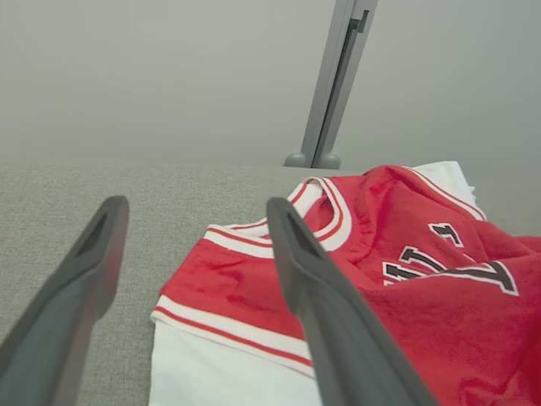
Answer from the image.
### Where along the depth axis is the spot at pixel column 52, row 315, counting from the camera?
6.0 cm

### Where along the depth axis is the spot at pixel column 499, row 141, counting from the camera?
77.7 cm

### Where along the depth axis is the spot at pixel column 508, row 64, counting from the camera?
68.3 cm

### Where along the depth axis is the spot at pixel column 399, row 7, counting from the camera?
60.3 cm

